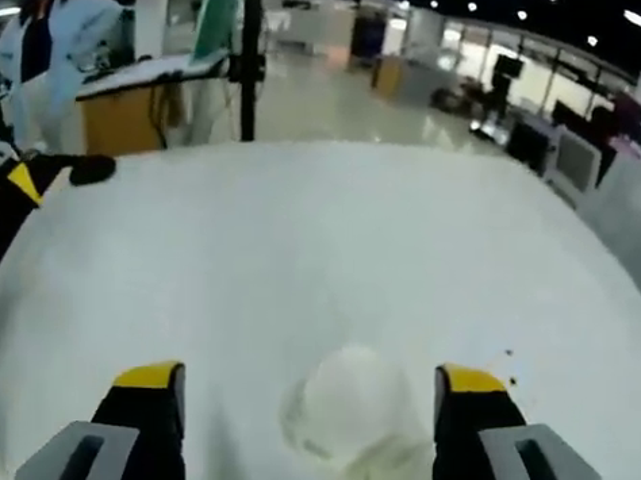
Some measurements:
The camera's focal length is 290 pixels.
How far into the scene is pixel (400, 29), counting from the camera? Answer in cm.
Approx. 443.3 cm.
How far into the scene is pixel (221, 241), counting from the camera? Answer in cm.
Approx. 29.6 cm.
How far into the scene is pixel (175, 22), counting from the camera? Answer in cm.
Approx. 433.2 cm.
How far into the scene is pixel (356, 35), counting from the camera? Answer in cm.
Approx. 472.2 cm.
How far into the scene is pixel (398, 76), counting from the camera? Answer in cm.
Approx. 424.4 cm.
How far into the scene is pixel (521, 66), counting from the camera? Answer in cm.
Approx. 274.8 cm.
